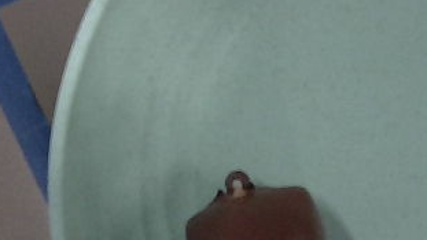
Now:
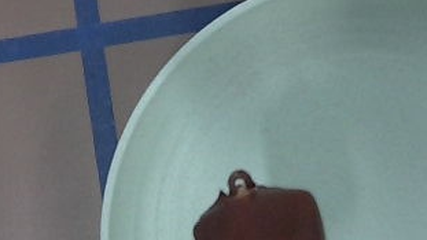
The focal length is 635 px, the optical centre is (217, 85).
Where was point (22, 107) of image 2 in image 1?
out of view
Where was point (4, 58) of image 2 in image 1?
out of view
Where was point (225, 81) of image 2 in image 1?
[195, 11]
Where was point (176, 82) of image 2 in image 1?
[114, 35]
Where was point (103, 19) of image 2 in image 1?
out of view
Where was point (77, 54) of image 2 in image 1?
out of view
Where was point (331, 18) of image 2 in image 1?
out of view
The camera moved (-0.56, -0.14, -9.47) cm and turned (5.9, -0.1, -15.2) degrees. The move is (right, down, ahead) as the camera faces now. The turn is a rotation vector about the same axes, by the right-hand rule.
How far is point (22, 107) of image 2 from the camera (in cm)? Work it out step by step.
Same point in image 1: out of view, so can't triangulate
Depth by eye ~ 26.3 cm
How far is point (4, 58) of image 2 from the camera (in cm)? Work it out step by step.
Same point in image 1: out of view, so can't triangulate
Depth by eye ~ 26.3 cm
